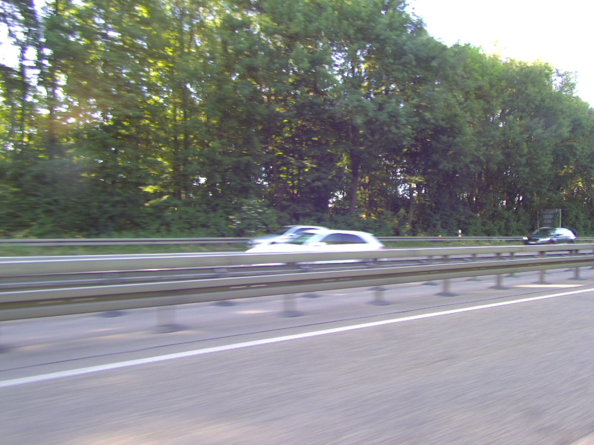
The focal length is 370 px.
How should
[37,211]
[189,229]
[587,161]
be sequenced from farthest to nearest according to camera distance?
[587,161] → [189,229] → [37,211]

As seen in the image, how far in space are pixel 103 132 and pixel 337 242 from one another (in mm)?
14339

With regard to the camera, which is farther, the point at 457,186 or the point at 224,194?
the point at 457,186

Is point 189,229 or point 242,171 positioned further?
point 242,171

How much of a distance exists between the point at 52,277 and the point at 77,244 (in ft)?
44.2

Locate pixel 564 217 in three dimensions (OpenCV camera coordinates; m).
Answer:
(34.56, -0.63, 45.78)

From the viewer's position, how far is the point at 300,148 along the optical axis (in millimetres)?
26691

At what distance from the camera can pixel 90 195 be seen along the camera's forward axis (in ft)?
66.7

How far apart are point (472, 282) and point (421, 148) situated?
2373 cm

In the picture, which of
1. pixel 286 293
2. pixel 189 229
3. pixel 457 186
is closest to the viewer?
pixel 286 293

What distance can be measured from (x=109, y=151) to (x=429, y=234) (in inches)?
898

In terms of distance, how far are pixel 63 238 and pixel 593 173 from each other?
56.6 metres

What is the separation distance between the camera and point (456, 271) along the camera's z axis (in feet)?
26.1

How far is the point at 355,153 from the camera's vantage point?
2971 cm

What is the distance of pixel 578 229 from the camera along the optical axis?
43.4 meters

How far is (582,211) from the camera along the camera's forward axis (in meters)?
47.9

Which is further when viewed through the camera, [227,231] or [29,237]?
[227,231]

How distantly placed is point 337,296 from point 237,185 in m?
18.0

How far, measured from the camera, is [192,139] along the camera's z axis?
78.0ft

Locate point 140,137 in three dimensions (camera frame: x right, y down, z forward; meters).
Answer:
(-8.75, -4.54, 20.91)

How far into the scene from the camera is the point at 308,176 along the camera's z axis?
85.1 feet

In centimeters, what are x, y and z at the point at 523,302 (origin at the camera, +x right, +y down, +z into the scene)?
(437, 149, 685)

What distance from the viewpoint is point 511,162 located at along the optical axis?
33.9 meters
